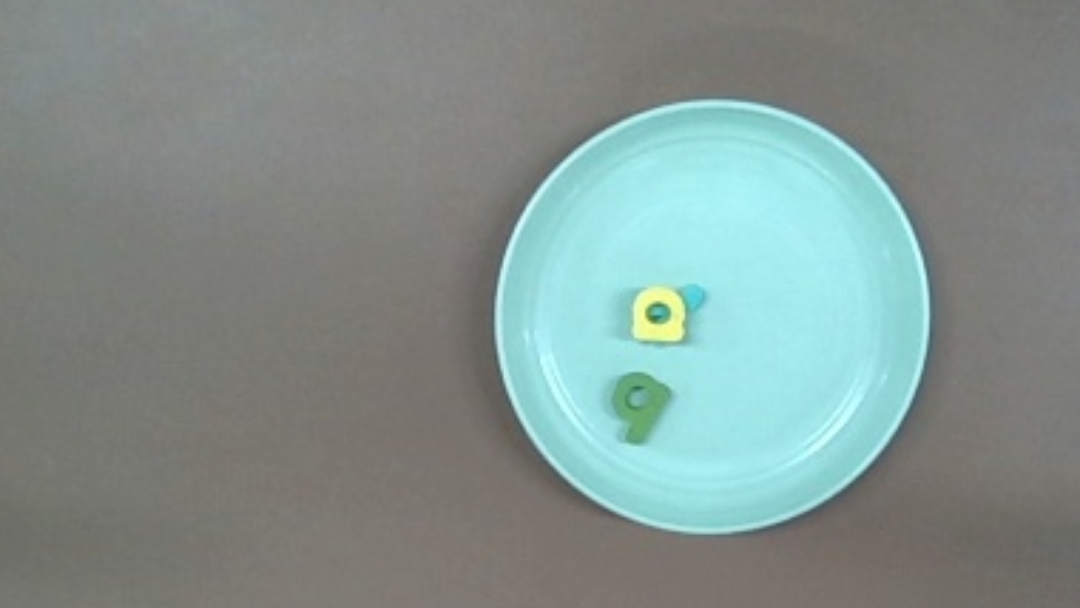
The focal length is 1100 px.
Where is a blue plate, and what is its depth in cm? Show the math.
Position in the image: (746, 205)
Edge pixels: (559, 470), (866, 163)
Apparent size = √((866 − 559)² + (470 − 163)²) = 434 px
Real size ≈ 20.0 cm
Distance from the camera = focal length × real size ÷ apparent size = 1100 × 20.0 ÷ 434 = 50.7 cm
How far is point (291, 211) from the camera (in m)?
0.525
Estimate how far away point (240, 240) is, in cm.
52.8
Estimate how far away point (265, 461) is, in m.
0.548
